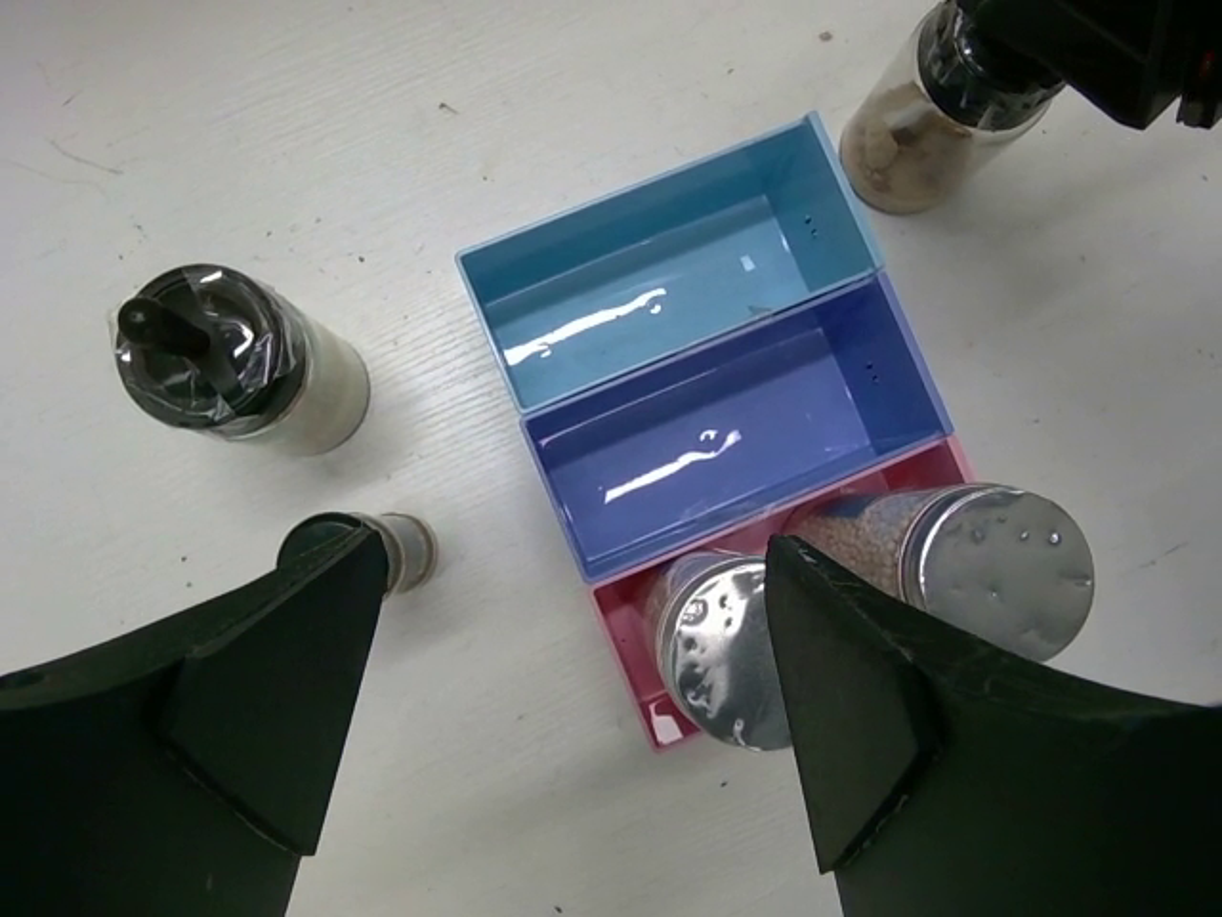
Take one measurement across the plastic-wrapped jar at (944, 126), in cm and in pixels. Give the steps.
True span ≈ 5.8 cm
Edge pixels: (881, 81), (988, 158)
Span in pixels = √((988 − 881)² + (158 − 81)²) = 132 px
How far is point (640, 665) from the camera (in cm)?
34.9
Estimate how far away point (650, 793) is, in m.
0.374
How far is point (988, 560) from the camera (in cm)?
22.9
